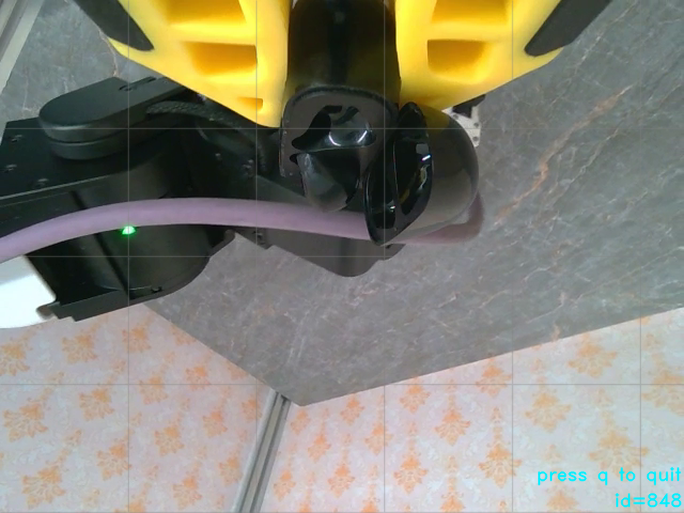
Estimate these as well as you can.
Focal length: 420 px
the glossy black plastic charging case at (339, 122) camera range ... 8 cm.
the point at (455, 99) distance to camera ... 8 cm.
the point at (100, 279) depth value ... 17 cm.
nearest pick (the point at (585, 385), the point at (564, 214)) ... The point at (564, 214).
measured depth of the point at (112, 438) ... 67 cm.
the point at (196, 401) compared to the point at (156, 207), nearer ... The point at (156, 207).
